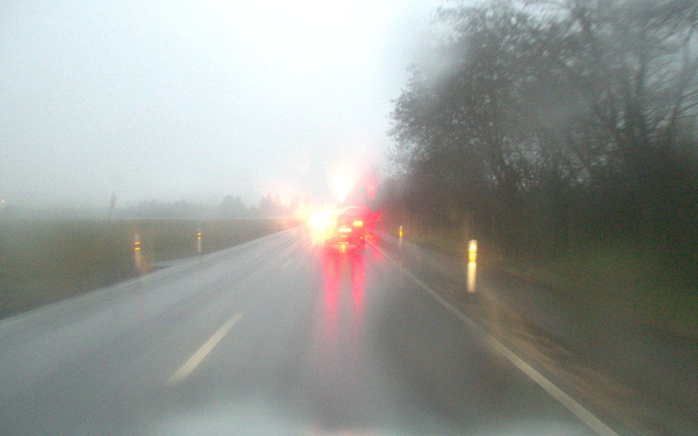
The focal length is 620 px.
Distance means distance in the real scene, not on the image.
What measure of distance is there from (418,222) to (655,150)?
12.3 metres

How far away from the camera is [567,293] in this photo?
46.2 feet

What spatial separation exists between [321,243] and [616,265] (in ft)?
38.9

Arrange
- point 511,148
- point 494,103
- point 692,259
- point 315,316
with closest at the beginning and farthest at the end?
point 315,316 < point 692,259 < point 494,103 < point 511,148

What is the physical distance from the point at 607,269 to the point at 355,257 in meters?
10.8

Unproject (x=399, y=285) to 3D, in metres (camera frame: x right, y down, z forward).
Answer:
(2.23, 2.82, 26.90)

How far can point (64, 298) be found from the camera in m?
12.8

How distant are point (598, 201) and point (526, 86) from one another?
7880 mm

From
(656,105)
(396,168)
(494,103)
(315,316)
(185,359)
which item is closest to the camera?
(185,359)

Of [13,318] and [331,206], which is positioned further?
[331,206]

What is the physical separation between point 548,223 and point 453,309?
15436 millimetres

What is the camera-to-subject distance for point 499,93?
20.9 m

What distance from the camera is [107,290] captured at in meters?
13.2

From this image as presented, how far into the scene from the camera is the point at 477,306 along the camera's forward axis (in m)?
10.8

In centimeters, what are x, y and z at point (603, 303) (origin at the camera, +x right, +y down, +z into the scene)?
(502, 161, 1215)

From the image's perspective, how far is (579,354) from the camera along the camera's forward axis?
7669mm

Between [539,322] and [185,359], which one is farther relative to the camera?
[539,322]

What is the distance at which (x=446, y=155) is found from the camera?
2729 cm

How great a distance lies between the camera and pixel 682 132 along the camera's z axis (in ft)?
49.4

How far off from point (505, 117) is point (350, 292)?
918cm

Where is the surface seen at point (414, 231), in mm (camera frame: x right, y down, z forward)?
(2862, 556, 27042)

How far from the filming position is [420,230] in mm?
26985

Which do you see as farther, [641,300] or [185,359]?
[641,300]
